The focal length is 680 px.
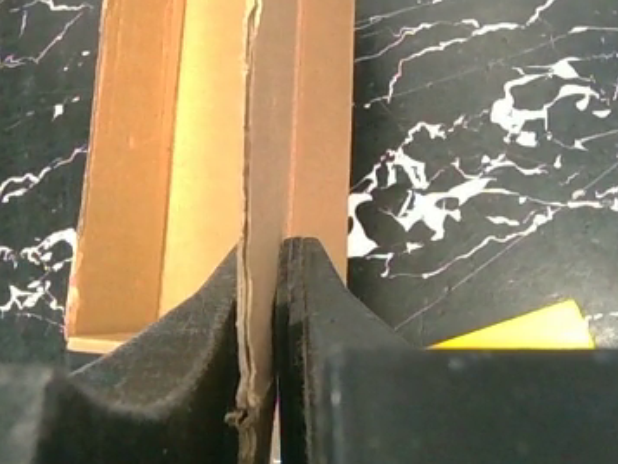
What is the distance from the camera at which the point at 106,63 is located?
0.28 metres

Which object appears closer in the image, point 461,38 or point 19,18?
point 461,38

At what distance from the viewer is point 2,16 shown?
0.38 metres

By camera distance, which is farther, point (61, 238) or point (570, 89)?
point (61, 238)

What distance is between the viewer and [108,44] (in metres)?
0.27

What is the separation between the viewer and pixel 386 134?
0.29 meters

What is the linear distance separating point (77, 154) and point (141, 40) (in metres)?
0.08

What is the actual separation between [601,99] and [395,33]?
93 mm

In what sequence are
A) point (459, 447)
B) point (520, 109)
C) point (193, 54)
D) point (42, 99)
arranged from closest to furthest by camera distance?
point (459, 447)
point (520, 109)
point (193, 54)
point (42, 99)

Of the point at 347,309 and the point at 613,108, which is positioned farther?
the point at 613,108

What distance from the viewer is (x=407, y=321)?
0.27 meters

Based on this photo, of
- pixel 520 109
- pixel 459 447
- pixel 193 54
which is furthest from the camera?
pixel 193 54

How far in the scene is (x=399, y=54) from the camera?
0.989ft

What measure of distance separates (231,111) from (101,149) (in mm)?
56

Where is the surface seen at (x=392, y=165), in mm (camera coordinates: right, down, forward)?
(35, -29, 289)

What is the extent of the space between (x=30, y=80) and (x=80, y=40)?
1.38 inches

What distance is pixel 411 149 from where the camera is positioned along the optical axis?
0.946 feet

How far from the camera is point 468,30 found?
29.4 cm

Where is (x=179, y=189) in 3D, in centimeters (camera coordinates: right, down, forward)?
(-5.6, -1.8, 29.2)

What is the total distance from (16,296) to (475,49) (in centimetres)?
24.2

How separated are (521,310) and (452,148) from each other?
0.07 meters

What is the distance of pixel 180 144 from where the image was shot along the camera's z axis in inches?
11.66

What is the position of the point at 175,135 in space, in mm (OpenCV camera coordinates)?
(-59, -43, 298)
